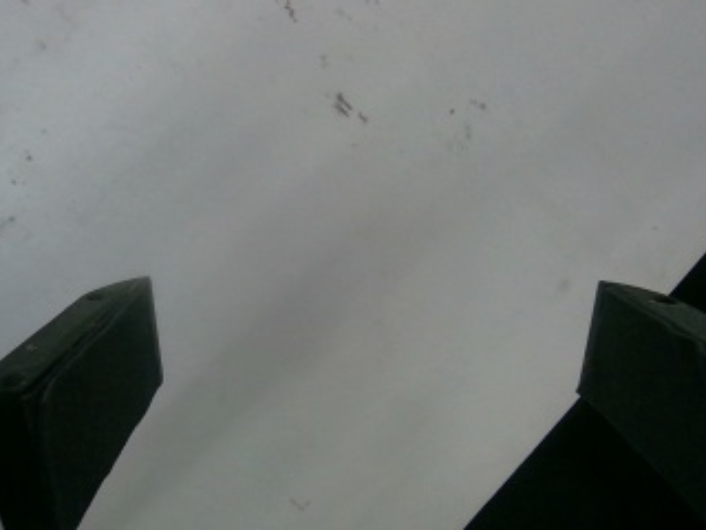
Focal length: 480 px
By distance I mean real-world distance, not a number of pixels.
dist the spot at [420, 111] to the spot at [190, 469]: 174mm
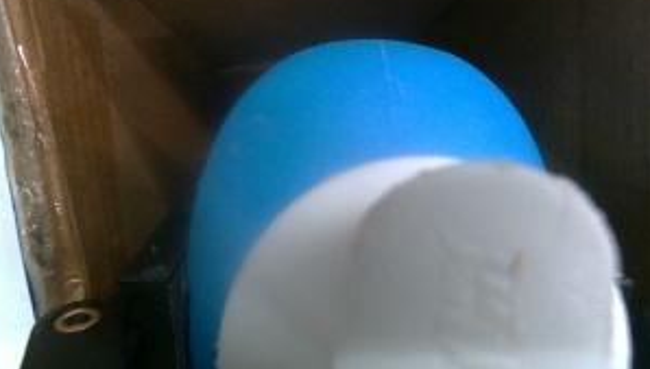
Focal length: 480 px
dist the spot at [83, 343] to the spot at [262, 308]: 28mm
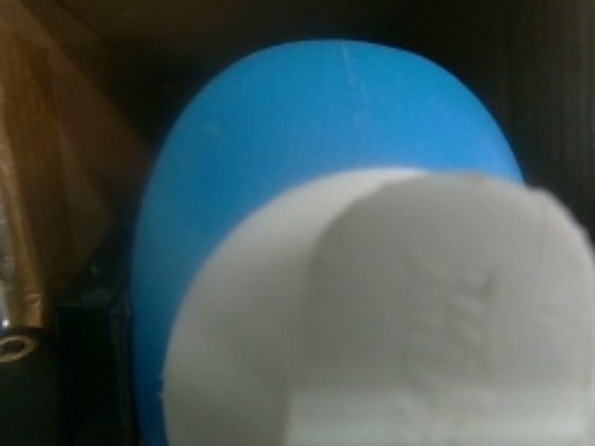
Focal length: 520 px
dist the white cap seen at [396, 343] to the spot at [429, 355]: 4mm
